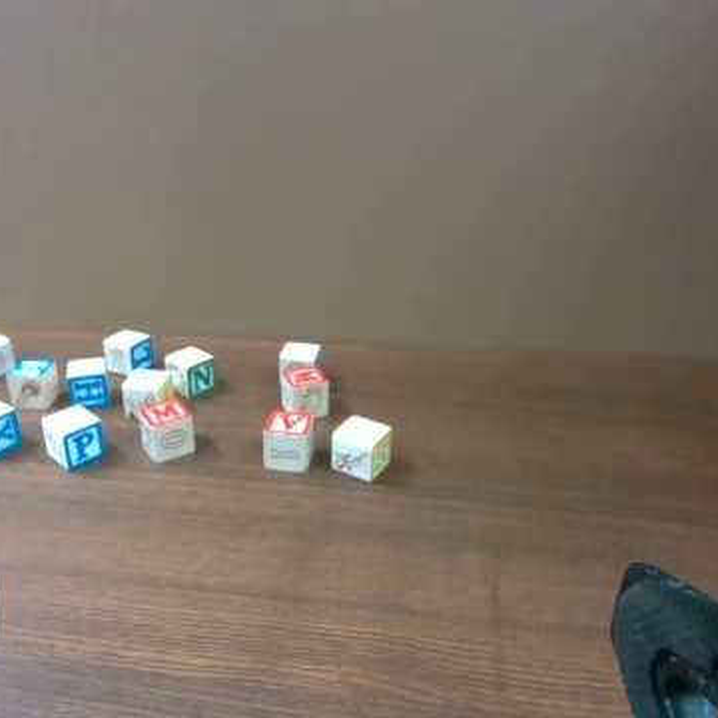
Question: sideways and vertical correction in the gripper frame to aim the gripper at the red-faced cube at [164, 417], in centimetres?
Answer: 9.8 cm left, 15.2 cm down

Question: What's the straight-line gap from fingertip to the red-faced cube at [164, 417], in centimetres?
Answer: 36.4 cm

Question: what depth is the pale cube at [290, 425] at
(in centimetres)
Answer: 43.9 cm

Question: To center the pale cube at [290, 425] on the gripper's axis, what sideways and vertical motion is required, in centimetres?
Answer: 1.1 cm left, 15.3 cm down

